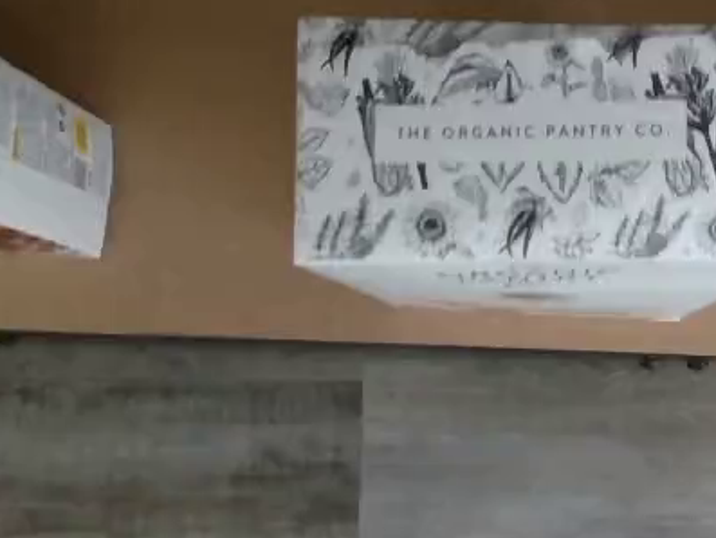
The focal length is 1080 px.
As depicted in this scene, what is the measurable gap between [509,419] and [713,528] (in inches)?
4.11

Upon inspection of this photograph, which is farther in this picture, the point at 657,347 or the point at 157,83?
the point at 157,83

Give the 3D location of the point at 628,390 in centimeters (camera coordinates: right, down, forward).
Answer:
(12.7, 5.7, 50.3)

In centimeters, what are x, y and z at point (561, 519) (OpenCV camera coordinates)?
(9.5, 11.6, 50.2)

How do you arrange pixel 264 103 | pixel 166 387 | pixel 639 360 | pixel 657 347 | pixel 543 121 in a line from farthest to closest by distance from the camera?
pixel 166 387 > pixel 639 360 > pixel 264 103 > pixel 657 347 > pixel 543 121

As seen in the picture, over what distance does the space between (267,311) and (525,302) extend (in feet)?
0.455

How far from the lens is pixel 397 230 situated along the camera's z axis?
0.270 m

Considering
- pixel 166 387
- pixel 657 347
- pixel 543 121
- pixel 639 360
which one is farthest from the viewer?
pixel 166 387

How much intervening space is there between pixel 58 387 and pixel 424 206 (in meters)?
0.334

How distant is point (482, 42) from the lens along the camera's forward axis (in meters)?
0.267

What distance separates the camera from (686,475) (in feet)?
1.619

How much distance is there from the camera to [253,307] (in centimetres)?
46.4

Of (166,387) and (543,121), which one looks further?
(166,387)

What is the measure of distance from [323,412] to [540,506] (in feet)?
0.367

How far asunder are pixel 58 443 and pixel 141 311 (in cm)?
11.5

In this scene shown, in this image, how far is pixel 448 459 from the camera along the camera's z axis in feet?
1.687

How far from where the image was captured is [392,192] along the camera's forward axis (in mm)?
270

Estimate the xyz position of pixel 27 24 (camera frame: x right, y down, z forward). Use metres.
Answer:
(-0.144, -0.107, 0.492)

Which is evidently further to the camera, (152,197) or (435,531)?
(435,531)

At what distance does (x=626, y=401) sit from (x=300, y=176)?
0.919 feet

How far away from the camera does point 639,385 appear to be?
0.503 metres

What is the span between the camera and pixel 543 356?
512 mm

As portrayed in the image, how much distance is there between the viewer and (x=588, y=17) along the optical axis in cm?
45.7
